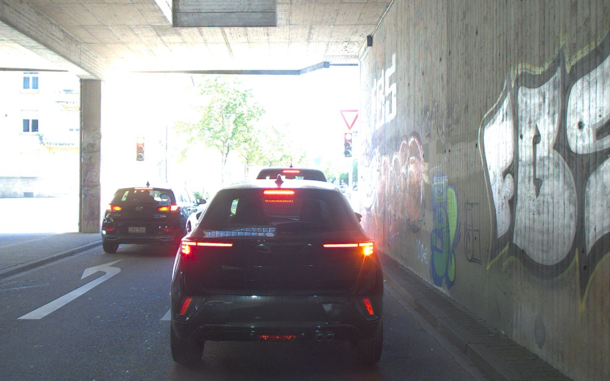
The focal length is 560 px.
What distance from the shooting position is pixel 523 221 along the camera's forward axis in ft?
16.9

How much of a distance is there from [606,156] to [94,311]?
18.4 ft

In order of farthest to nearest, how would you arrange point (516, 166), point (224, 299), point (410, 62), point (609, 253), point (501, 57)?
1. point (410, 62)
2. point (501, 57)
3. point (516, 166)
4. point (224, 299)
5. point (609, 253)

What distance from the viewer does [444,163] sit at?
7.68 metres

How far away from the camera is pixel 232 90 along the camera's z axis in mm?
54139

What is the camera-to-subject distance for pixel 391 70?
11.3 m

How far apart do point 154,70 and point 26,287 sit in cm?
1034

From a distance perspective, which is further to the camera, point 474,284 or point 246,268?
point 474,284

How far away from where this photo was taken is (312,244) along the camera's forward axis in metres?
4.24

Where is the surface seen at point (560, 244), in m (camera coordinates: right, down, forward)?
(2.05, 0.42, 4.51)

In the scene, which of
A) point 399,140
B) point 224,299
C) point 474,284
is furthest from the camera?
point 399,140

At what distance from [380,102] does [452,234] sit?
590 cm

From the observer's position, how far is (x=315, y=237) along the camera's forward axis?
4.28m

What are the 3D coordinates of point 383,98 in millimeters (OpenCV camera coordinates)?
(1695, -1890, 12167)

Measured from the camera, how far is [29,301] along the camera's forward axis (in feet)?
23.3

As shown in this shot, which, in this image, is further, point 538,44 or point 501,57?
point 501,57

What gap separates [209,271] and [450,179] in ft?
13.4

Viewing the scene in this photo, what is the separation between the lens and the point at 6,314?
21.2 feet

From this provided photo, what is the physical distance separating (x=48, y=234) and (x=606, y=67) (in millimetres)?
15512

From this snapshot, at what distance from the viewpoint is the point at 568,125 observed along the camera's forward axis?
440 centimetres

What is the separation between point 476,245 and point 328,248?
9.54 ft

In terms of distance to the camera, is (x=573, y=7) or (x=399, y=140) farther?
(x=399, y=140)

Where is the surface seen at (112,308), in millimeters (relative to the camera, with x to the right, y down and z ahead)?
(-2313, 1350, 6784)
